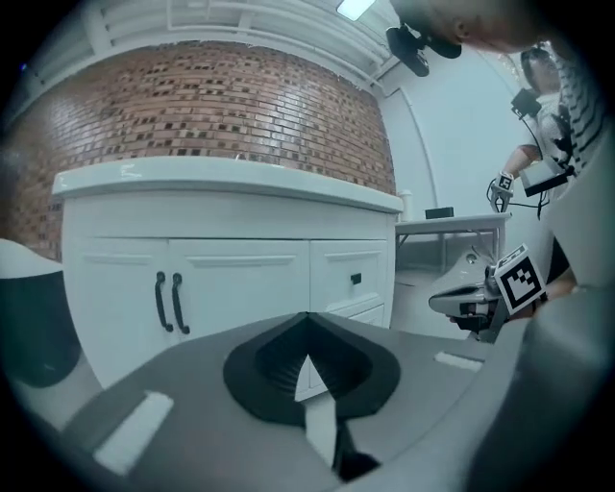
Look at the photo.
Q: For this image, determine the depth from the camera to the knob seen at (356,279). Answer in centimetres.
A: 37.7 centimetres
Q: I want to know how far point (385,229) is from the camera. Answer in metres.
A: 0.449 metres
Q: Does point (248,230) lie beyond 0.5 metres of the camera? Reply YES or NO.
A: NO
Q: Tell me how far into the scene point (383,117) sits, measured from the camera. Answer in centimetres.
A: 128.4 centimetres
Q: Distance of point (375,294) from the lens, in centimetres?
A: 43.2 centimetres
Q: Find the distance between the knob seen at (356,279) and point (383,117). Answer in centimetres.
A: 199.6 centimetres
